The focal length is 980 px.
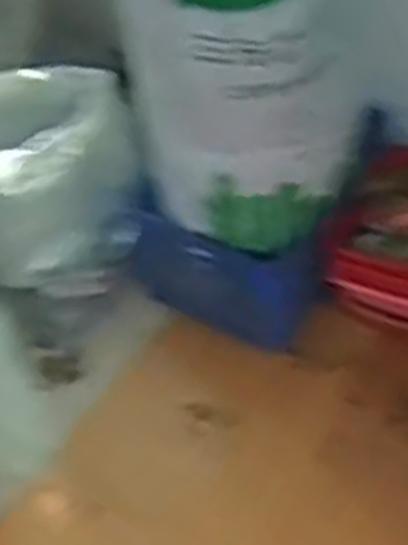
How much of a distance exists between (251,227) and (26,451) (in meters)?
0.62

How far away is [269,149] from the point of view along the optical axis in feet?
5.16

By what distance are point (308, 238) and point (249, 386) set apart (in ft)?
1.00

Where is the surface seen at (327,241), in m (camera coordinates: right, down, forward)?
(0.221, -0.056, 1.744)

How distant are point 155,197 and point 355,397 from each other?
0.52 metres

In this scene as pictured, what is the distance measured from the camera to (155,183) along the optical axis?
1753mm

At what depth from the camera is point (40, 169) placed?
1574 millimetres

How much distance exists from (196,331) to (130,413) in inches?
7.74

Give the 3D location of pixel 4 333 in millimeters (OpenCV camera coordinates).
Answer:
(-392, 119, 1931)

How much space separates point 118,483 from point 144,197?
1.683 ft

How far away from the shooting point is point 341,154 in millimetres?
1621

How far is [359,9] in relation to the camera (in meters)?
1.64

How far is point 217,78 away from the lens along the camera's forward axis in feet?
4.87

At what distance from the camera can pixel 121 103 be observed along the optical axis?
174.2 centimetres

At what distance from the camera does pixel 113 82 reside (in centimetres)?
172.9

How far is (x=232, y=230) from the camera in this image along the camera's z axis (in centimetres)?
171.3

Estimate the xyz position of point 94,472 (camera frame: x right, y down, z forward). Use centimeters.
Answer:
(-18.9, 34.7, 170.5)
